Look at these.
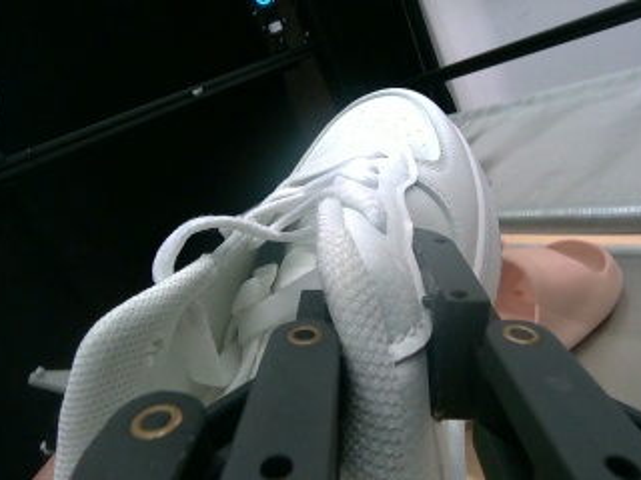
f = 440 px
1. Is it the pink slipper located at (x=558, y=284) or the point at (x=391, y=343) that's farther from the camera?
The pink slipper located at (x=558, y=284) is further.
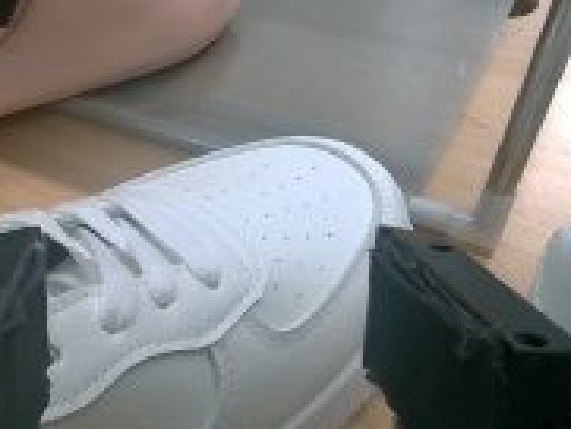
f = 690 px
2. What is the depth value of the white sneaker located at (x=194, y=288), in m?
0.16 m.
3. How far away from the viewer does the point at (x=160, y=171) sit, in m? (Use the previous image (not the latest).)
I'd say 1.28 m.
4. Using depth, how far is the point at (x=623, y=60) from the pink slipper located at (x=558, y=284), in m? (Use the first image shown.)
Estimated: 1.44 m.
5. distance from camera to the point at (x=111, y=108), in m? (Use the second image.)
Somewhere near 0.33 m.
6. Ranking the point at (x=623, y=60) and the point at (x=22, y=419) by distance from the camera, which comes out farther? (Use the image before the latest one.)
Probably the point at (x=623, y=60).
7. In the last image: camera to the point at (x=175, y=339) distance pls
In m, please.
Looks like 0.15 m.
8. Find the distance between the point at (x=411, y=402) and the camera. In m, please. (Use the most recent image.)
Looks like 0.09 m.
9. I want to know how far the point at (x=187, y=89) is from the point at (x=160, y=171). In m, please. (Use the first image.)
I get 0.25 m.
